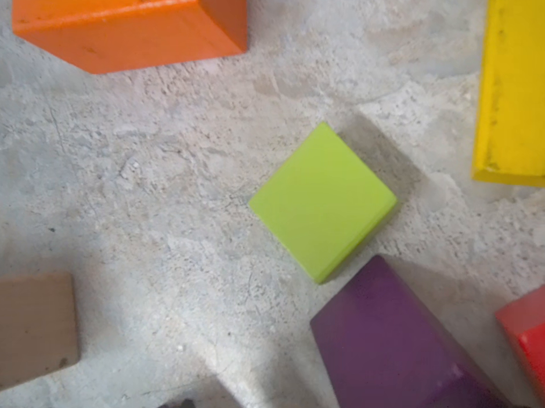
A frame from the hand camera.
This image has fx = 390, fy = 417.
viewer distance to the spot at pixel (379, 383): 3.4 inches
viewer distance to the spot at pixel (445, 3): 4.2 inches
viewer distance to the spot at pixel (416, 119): 4.3 inches
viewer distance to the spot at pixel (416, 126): 4.3 inches
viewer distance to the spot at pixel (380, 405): 3.3 inches
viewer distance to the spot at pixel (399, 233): 4.3 inches
